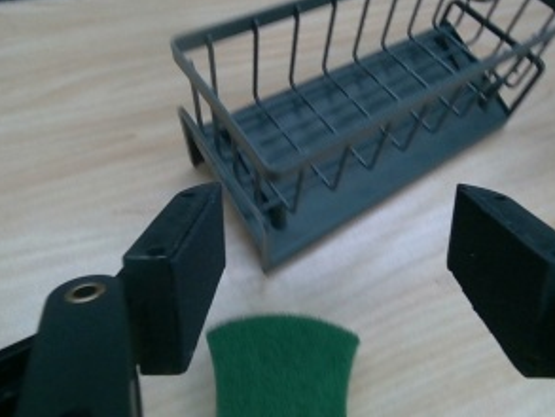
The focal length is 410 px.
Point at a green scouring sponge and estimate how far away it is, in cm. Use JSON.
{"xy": [283, 355], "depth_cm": 19.7}
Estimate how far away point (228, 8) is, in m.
0.376
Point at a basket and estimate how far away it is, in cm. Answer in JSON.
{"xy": [353, 82], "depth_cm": 29.7}
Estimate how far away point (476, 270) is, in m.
0.089
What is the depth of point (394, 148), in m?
0.287
